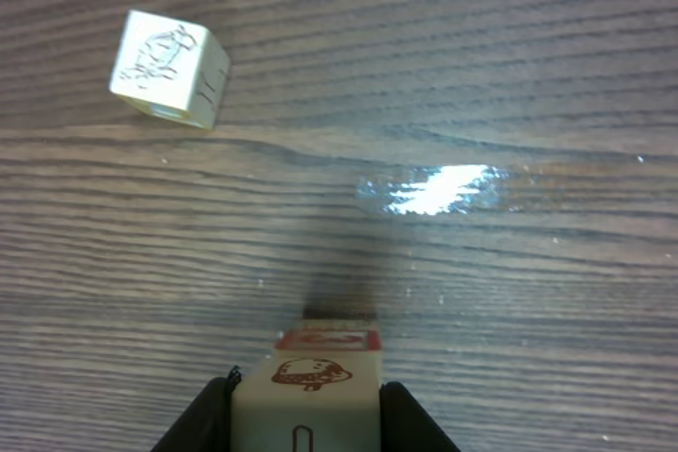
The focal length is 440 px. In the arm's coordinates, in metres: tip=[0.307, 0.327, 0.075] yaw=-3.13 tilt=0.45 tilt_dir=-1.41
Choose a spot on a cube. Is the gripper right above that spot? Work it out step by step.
Cube: at (170, 68)
Spot straight below the gripper: (319, 405)
Gap right in the image ≈ -0.057 m
Gap up in the image ≈ 0.098 m
Image right, in the arm's axes = (cos(yaw), sin(yaw)) = (cos(-3.13), sin(-3.13)) = (-1.000, -0.012)
Image up, in the arm's axes = (-sin(yaw), cos(yaw)) = (0.012, -1.000)
Move = gap right * image right + gap up * image up = -0.057 * (-1.000, -0.012) + 0.098 * (0.012, -1.000) = (0.058, -0.097) m
Goal = tip + move = (0.307, 0.327) + (0.058, -0.097) = (0.365, 0.230) m
Distance to move = sqrt(0.058^2 + (-0.097)^2) = 0.113 m
Lined up (within 0.02 m)? 0.113 >= 0.02, so no
